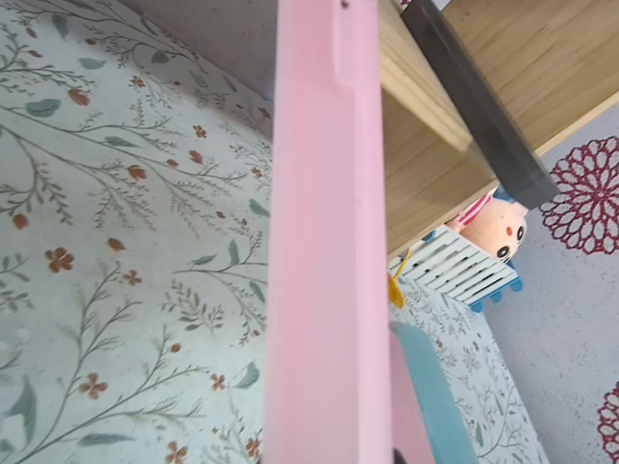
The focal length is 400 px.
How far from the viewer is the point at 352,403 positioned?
57mm

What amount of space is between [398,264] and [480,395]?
213 millimetres

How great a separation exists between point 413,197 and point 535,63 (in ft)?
0.523

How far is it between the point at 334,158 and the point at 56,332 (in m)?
0.235

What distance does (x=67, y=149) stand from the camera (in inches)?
12.14

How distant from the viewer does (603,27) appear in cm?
31.6

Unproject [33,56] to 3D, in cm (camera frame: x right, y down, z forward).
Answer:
(-21.0, -12.6, 33.2)

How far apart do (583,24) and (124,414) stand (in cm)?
43.9

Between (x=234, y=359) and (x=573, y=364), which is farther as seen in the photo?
(x=573, y=364)

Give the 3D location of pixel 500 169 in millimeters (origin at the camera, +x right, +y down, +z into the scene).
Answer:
(143, -43, 291)

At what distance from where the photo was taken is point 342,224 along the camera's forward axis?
0.211 ft

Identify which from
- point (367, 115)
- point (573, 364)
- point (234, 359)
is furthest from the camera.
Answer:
point (573, 364)

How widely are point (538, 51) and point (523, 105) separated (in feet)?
0.155

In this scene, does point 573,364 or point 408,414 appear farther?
point 573,364

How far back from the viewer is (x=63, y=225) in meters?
0.276

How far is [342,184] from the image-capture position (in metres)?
0.066

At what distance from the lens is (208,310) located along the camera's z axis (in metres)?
0.316

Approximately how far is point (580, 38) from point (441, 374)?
14.65 inches

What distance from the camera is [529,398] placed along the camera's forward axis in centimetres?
70.7

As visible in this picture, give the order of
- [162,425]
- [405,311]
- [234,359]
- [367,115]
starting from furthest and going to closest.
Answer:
[405,311] → [234,359] → [162,425] → [367,115]

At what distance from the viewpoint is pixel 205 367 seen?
0.290 meters

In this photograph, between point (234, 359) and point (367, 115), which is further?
point (234, 359)

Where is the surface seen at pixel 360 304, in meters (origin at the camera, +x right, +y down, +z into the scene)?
(0.008, 0.010, 0.061)
